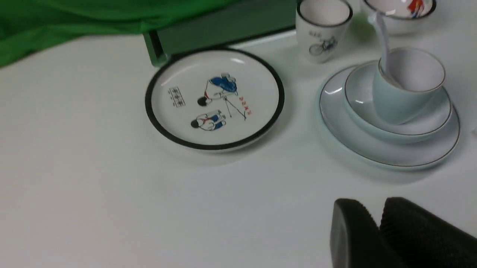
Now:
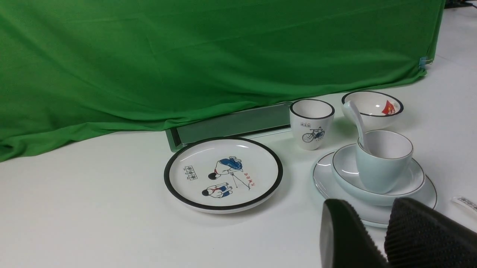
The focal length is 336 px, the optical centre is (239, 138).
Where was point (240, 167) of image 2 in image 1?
[234, 89]
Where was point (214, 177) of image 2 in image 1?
[204, 103]
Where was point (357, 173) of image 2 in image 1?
[371, 99]
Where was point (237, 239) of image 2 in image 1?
[232, 182]
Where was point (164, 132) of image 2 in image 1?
[141, 36]
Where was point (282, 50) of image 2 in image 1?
out of view
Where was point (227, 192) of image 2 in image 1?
[220, 123]
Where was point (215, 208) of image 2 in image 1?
[206, 148]
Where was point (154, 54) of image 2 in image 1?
out of view
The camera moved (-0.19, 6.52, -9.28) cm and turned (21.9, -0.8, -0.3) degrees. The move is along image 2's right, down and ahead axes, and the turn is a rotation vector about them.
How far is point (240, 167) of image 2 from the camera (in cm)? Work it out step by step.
In image 1: (234, 89)
Lens distortion: small
Without the rotation = (234, 89) rotated by (-21.9, 0.8, 0.3) degrees = (239, 219)
Disparity in y = 219 - 167 = 52 px
Pixels from centre = 219 - 138 = 81 px
Depth = (focal length * move down - pixels from centre * move ahead) / disparity = (336 * 6.52 - 81 * (-9.28)) / 52 = (2190.72 - (-751.68)) / 52 = 2942.4 / 52 = 56.6 cm
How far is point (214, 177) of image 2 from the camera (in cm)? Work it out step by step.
In image 1: (204, 103)
Lens distortion: small
Without the rotation = (204, 103) rotated by (-21.9, 0.8, 0.3) degrees = (208, 234)
Disparity in y = 234 - 177 = 57 px
Pixels from centre = 234 - 138 = 96 px
Depth = (focal length * move down - pixels from centre * move ahead) / disparity = (336 * 6.52 - 96 * (-9.28)) / 57 = (2190.72 - (-890.88)) / 57 = 3081.6 / 57 = 54.1 cm
